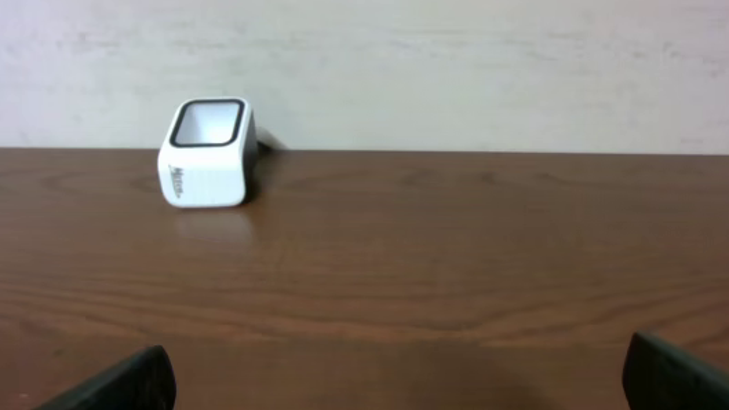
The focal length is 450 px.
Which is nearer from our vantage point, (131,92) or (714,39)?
(714,39)

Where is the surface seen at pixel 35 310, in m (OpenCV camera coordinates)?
(-0.258, 0.083, 0.361)

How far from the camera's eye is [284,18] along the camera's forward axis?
0.547 meters

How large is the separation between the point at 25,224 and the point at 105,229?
0.287 ft

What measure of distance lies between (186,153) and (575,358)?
1.318 ft

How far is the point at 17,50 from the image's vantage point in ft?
1.973

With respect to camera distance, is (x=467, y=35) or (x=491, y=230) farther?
(x=467, y=35)

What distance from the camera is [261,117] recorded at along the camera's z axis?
2.006 feet

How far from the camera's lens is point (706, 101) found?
53.8 cm

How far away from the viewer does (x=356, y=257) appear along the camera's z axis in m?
0.405

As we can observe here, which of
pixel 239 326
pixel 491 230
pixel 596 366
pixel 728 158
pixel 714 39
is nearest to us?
pixel 596 366

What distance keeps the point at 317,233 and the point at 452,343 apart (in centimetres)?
18.5

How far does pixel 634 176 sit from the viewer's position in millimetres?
526

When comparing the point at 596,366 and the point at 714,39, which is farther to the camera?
the point at 714,39

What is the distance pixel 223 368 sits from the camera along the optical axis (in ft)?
0.992

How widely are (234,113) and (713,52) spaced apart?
1.865 feet

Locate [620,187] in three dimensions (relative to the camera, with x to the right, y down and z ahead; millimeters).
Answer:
(298, -20, 502)

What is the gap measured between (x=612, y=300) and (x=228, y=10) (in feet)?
1.697

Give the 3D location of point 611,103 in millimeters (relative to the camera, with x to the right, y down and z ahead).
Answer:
(314, -129, 553)

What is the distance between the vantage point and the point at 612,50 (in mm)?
523

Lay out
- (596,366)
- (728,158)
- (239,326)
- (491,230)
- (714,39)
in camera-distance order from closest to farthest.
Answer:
(596,366) < (239,326) < (491,230) < (714,39) < (728,158)

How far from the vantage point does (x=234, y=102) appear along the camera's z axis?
529 mm

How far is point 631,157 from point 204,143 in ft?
1.742
